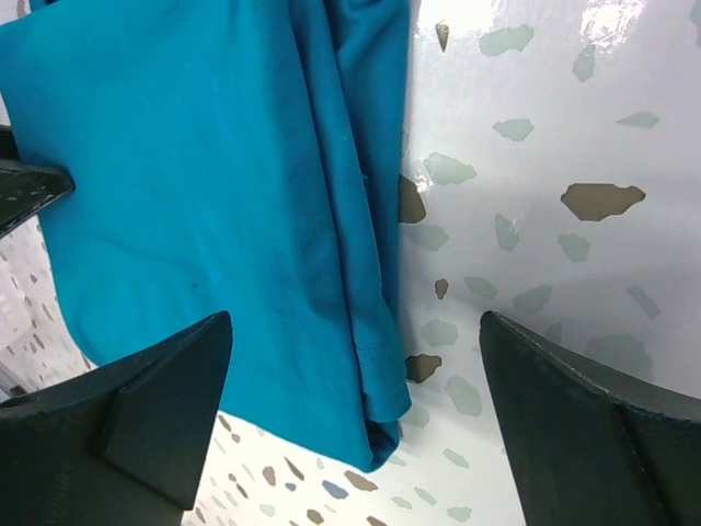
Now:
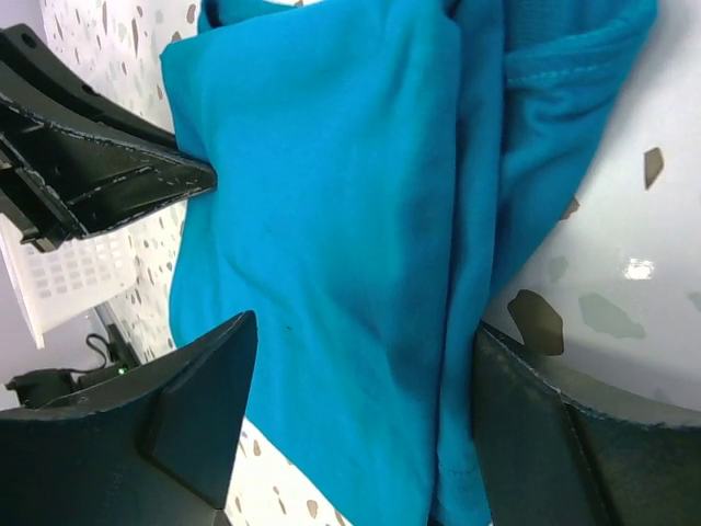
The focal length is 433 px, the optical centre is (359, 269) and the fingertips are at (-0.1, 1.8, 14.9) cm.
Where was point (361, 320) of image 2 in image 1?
[263, 246]
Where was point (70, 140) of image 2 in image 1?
out of view
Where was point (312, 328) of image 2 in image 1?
[218, 274]
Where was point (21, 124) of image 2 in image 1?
out of view
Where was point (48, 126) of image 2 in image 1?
out of view
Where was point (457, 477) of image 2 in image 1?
[372, 353]
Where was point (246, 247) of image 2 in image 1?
[131, 223]
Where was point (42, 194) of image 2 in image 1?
out of view
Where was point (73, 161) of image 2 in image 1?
out of view
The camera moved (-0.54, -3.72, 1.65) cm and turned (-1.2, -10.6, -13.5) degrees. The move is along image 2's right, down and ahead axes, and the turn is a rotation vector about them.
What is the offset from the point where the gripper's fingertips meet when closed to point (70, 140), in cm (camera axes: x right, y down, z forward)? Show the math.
Match in image 1: out of view, so can't triangulate
Depth: about 21.3 cm
Right of the camera: about -14.4 cm
Down from the camera: about -6.5 cm
Offset = (right, down, depth) - fingertips = (-14.4, -6.5, 21.3) - (-0.1, 1.8, 14.9) = (-14.3, -8.3, 6.4) cm
Between the fingers? no
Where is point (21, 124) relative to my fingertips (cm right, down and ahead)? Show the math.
Match in image 1: out of view, so can't triangulate
Depth: about 20.0 cm
Right of the camera: about -15.9 cm
Down from the camera: about -6.8 cm
Offset = (right, down, depth) - fingertips = (-15.9, -6.8, 20.0) - (-0.1, 1.8, 14.9) = (-15.8, -8.6, 5.1) cm
Between the fingers? no
